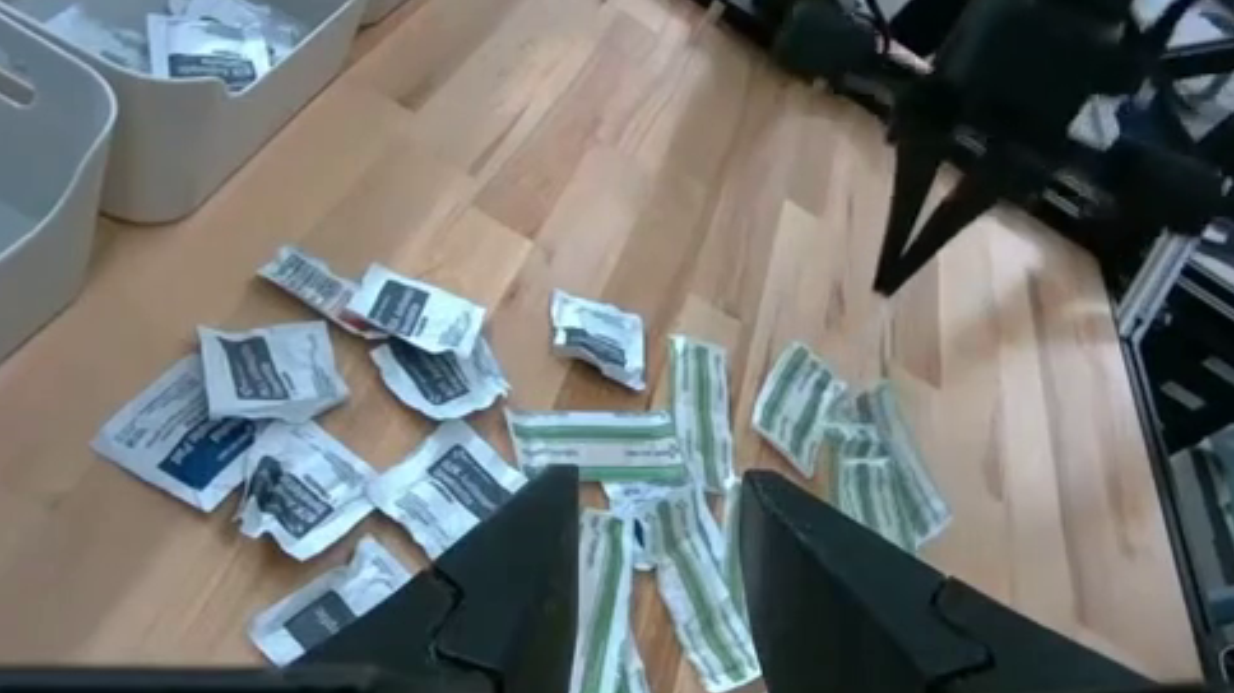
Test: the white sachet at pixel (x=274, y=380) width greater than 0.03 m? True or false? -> true
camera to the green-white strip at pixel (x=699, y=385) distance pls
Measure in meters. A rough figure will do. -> 0.42
